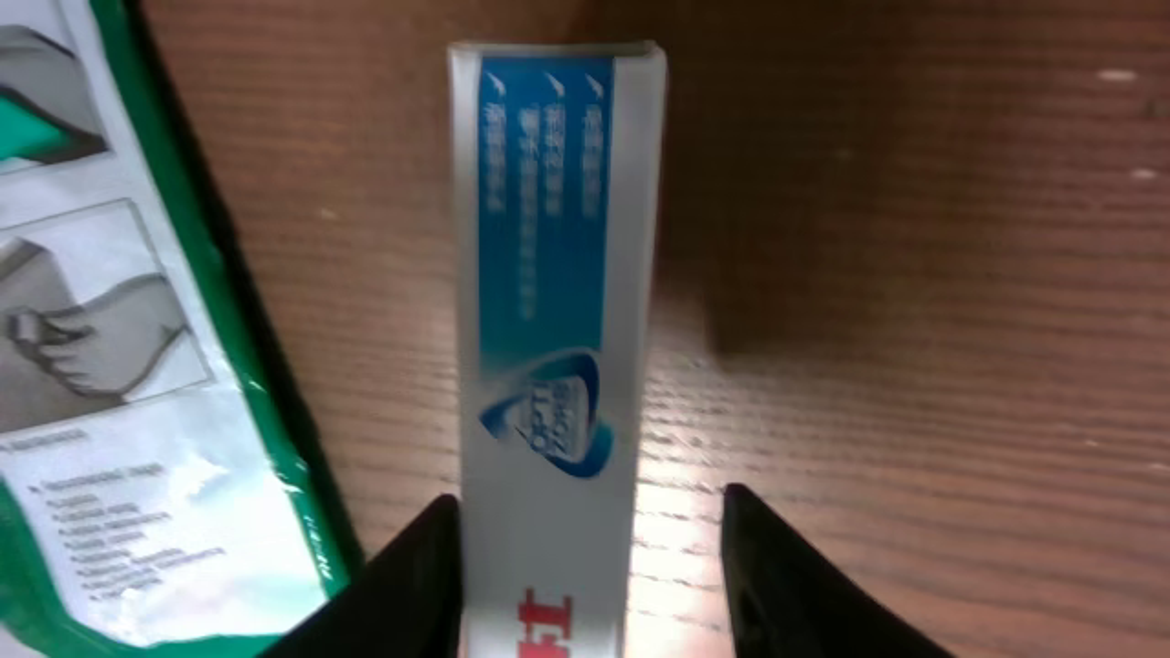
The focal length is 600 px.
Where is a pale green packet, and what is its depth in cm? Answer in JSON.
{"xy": [169, 551], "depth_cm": 13.1}
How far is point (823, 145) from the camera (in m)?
0.108
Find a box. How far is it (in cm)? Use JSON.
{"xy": [554, 106], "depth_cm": 6.2}
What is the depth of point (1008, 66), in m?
0.101
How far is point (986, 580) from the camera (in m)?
0.128
